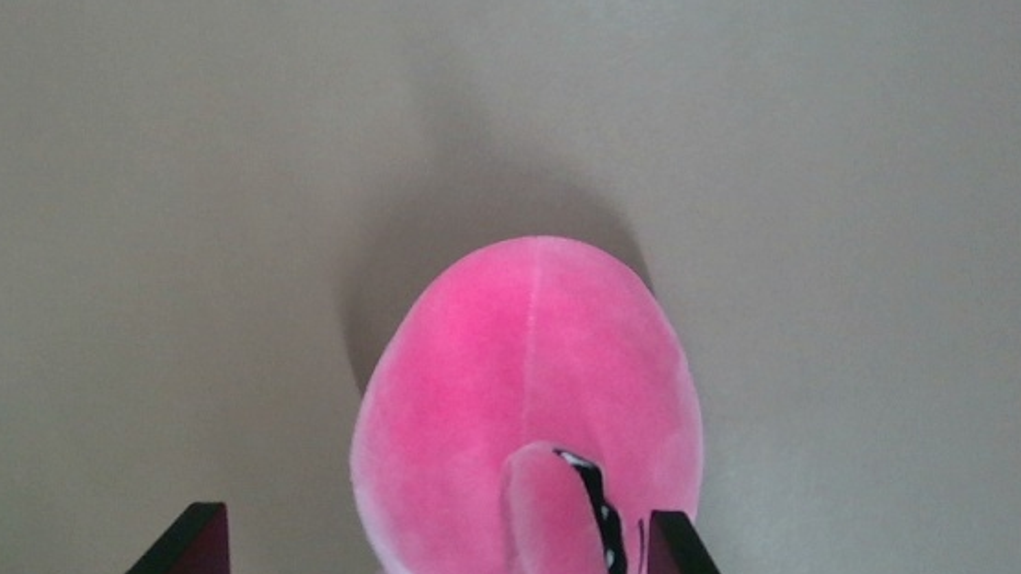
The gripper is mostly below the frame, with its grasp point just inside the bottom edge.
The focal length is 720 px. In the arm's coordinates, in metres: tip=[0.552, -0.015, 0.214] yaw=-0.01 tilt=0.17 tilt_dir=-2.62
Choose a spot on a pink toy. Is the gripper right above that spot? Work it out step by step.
Pink toy: pixel (528, 422)
Where the gripper would land: (482, 438)
Offset right in the picture ≈ 0.015 m
Offset up in the picture ≈ 0.005 m
Picture right, in the arm's axes = (cos(yaw), sin(yaw)) = (cos(-0.01), sin(-0.01)) = (1.000, -0.010)
Picture up, in the arm's axes = (-sin(yaw), cos(yaw)) = (0.010, 1.000)
Move = offset right · picture right + offset up · picture up = 0.015 · (1.000, -0.010) + 0.005 · (0.010, 1.000) = (0.015, 0.005) m
Target = tip + move = (0.552, -0.015) + (0.015, 0.005) = (0.567, -0.010) m
Length of the move = √(0.015² + 0.005²) = 0.016 m
Lined up (within 0.02 m)? 0.016 < 0.02, so yes
